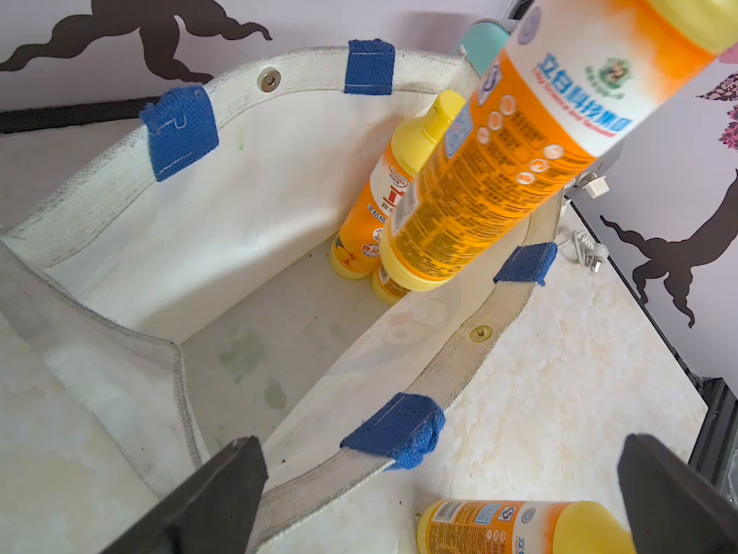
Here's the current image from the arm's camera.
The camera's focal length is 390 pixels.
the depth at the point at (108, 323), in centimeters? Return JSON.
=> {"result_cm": 16}
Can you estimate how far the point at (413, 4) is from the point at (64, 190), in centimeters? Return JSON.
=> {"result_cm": 58}
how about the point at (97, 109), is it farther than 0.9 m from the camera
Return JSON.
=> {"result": false}
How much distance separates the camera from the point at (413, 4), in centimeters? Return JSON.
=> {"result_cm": 57}
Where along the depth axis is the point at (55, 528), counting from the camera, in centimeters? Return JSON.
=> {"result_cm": 32}
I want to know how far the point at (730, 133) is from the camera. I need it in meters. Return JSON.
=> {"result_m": 0.50}
